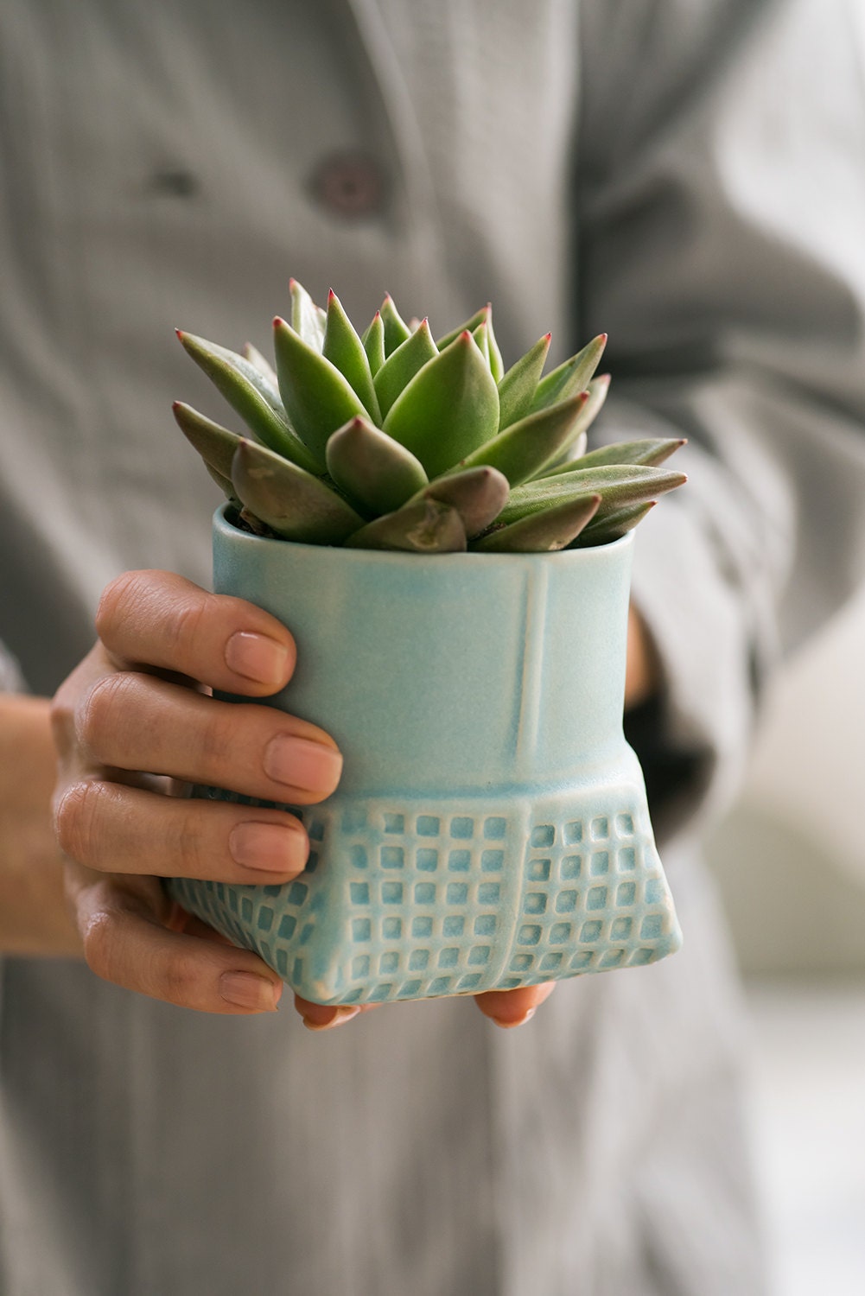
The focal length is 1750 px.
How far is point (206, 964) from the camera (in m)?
0.354
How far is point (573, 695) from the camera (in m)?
0.344
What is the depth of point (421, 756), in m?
0.338
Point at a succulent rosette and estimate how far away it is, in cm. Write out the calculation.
Position in the image: (419, 440)
Edge pixels: (178, 404), (683, 479)
Apparent span = sqrt((683 - 178)^2 + (479 - 404)^2) = 511 px
Physical span: about 9.7 cm
Distance = focal length * physical span / apparent span = 1750 * 9.7 / 511 = 33.2 cm
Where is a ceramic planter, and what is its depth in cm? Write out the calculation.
Position in the image: (452, 772)
Edge pixels: (424, 559), (483, 987)
Apparent span = sqrt((483 - 424)^2 + (987 - 559)^2) = 432 px
Physical span: about 8.4 cm
Distance = focal length * physical span / apparent span = 1750 * 8.4 / 432 = 34.0 cm
